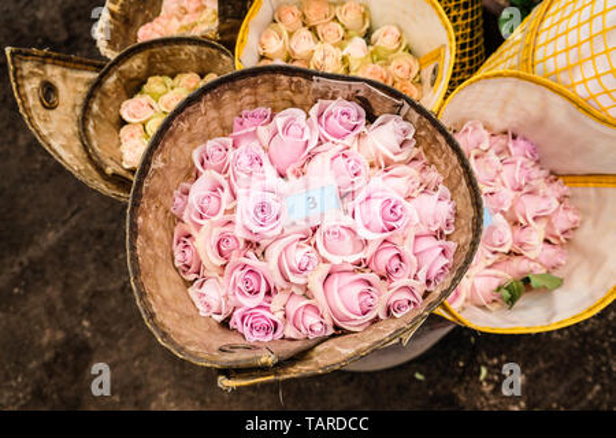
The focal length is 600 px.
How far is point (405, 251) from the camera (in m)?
0.496
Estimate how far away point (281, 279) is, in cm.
50.0
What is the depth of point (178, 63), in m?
0.687
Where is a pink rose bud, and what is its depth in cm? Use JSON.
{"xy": [347, 296], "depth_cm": 48.5}
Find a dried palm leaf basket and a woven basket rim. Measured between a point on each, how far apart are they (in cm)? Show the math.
Dried palm leaf basket: pixel (177, 170), depth ~ 53.5 cm
Woven basket rim: pixel (304, 74), depth ~ 50.7 cm
Offset in the image plane ~ 13.7 cm
Depth offset = 53.5 - 50.7 = 2.8 cm
Distance = sqrt(offset in the image plane**2 + depth offset**2) = sqrt(13.7**2 + 2.8**2) = 14.0 cm
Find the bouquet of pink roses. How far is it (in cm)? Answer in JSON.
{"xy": [311, 223], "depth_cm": 49.9}
